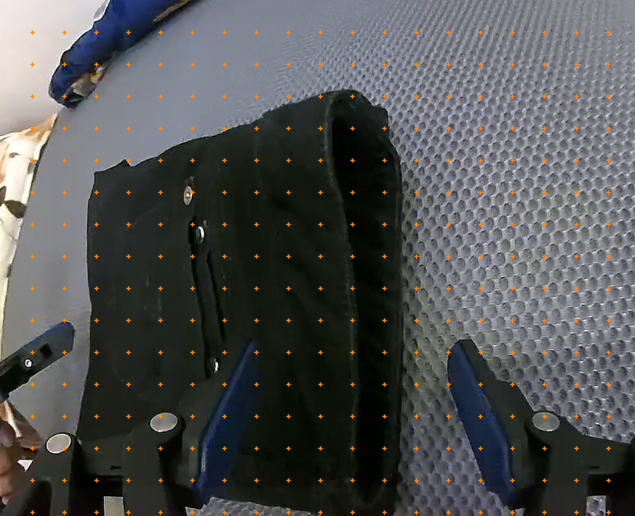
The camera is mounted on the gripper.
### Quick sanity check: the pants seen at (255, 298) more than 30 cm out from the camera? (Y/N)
N

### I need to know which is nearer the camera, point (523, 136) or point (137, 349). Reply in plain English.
Point (523, 136) and point (137, 349) differ in depth, and the closer of them is point (523, 136).

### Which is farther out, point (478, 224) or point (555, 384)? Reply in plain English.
When point (478, 224) and point (555, 384) are compared by camera distance, the farther is point (478, 224).

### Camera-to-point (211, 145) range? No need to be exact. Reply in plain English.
Point (211, 145) lies at roughly 18 cm from the camera.

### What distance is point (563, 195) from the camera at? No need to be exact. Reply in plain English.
Along the camera's viewing axis, point (563, 195) is 13 cm out.

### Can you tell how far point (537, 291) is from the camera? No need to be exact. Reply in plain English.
The camera sees point (537, 291) at a depth of 13 cm.

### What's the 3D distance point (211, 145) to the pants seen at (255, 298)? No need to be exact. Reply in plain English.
The distance of point (211, 145) from the pants seen at (255, 298) is about 8 cm.

